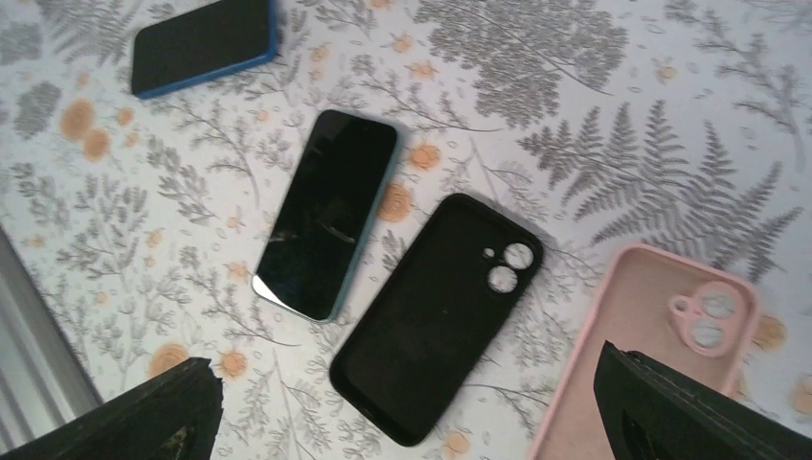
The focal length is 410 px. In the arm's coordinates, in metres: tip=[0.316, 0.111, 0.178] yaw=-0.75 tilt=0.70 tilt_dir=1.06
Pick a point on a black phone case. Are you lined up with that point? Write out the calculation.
Black phone case: at (435, 316)
Where the gripper would land if lowered vertically: (474, 350)
Offset right in the image ≈ -0.025 m
Offset up in the image ≈ 0.021 m
Image right, in the arm's axes = (cos(yaw), sin(yaw)) = (cos(-0.75), sin(-0.75)) = (0.732, -0.682)
Image up, in the arm's axes = (-sin(yaw), cos(yaw)) = (0.682, 0.732)
Move = offset right · image right + offset up · image up = -0.025 · (0.732, -0.682) + 0.021 · (0.682, 0.732) = (-0.004, 0.032) m
Goal = tip + move = (0.316, 0.111) + (-0.004, 0.032) = (0.312, 0.143) m
Distance to move = √((-0.004)² + 0.032²) = 0.032 m
Lined up (within 0.02 m)? 0.032 ≥ 0.02, so no
